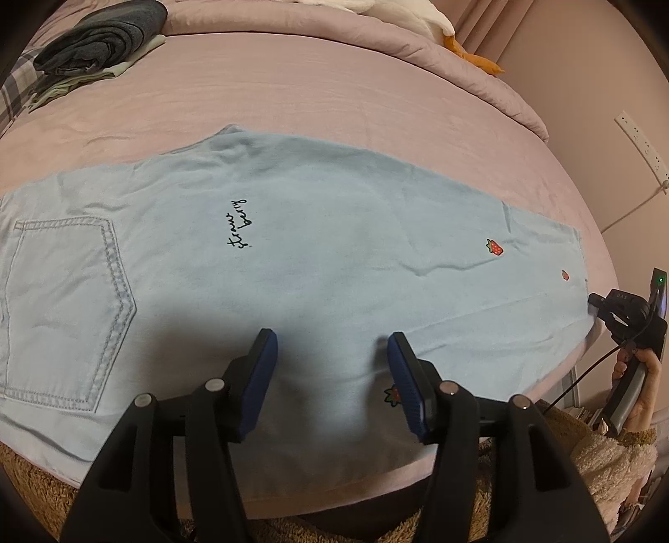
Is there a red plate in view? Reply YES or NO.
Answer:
NO
Order pixel <440, 396> and pixel <205, 88> by distance to the camera: which is closest?
Answer:
pixel <440, 396>
Is pixel <223, 318> nearer the camera than pixel <358, 199> is? Reply YES or NO.
Answer:
YES
Which one is more distant from the lens: the pink bed near <293, 92> or pixel <172, 362>?
Answer:
pink bed near <293, 92>
